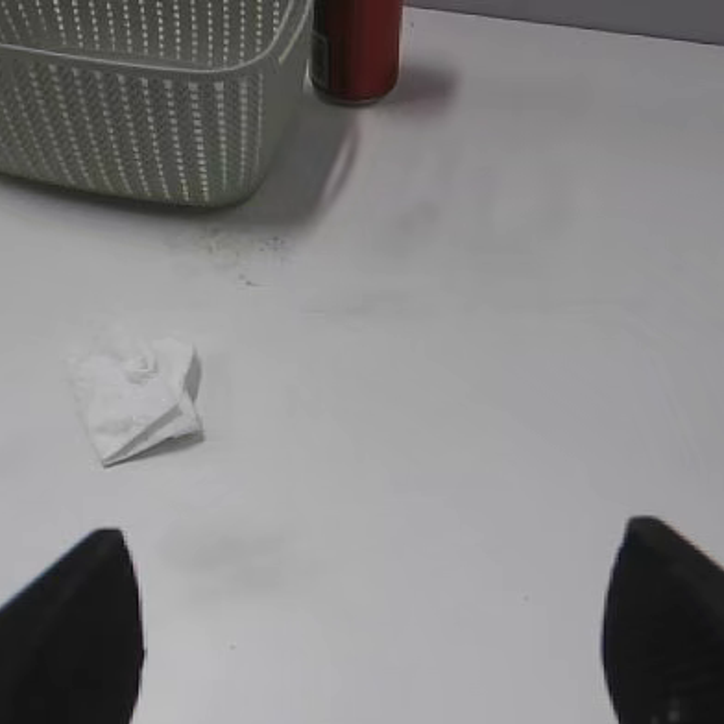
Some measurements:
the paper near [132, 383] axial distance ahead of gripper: 27.7 cm
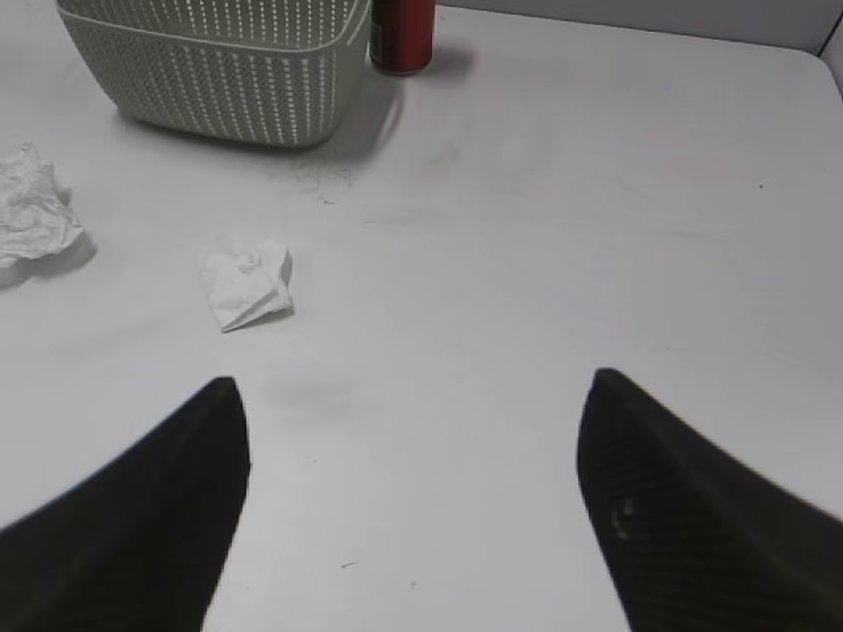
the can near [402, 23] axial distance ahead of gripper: 42.7 cm
